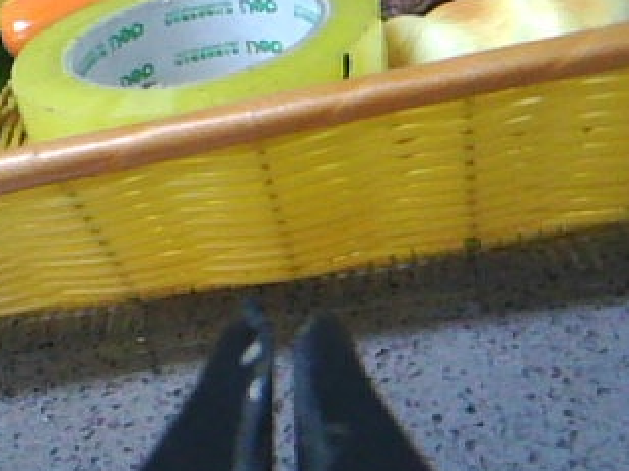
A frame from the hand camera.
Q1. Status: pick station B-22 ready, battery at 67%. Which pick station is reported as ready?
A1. Pick station B-22 is reported as ready.

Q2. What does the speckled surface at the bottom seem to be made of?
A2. Speckled stone or terrazzo

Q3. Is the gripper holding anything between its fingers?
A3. No, nothing

Q4. Estimate the distance between the camera and the tape located at (195, 43).
A4. approx. 336mm

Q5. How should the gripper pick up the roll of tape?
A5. Grip it across the rim of the ring, with one finger inside the hole and one outside, and lift it straight up.

